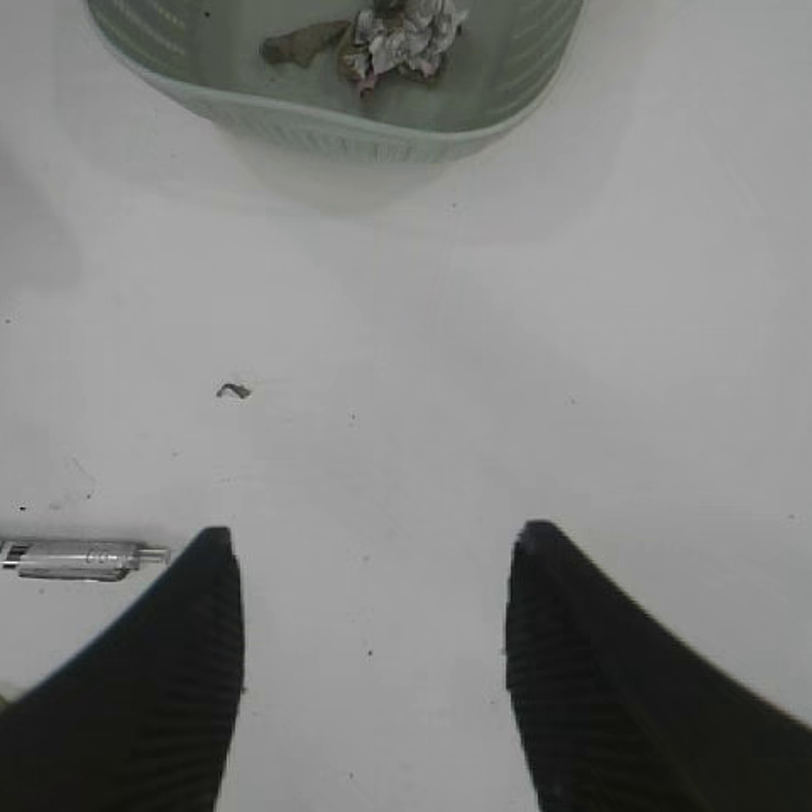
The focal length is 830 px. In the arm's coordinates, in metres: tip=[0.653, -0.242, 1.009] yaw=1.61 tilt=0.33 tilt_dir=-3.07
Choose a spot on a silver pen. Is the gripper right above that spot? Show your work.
Silver pen: pixel (60, 559)
Spot straight below the gripper: (366, 383)
Offset right in the image ≈ -0.122 m
Offset up in the image ≈ -0.068 m
Image right, in the arm's axes = (cos(yaw), sin(yaw)) = (cos(1.61), sin(1.61)) = (-0.039, 0.999)
Image up, in the arm's axes = (-sin(yaw), cos(yaw)) = (-0.999, -0.039)
Move = offset right * image right + offset up * image up = -0.122 * (-0.039, 0.999) + (-0.068) * (-0.999, -0.039) = (0.073, -0.119) m
Goal = tip + move = (0.653, -0.242) + (0.073, -0.119) = (0.726, -0.361) m
Distance to move = sqrt(0.073^2 + (-0.119)^2) = 0.140 m
Lined up (within 0.02 m)? 0.140 >= 0.02, so no
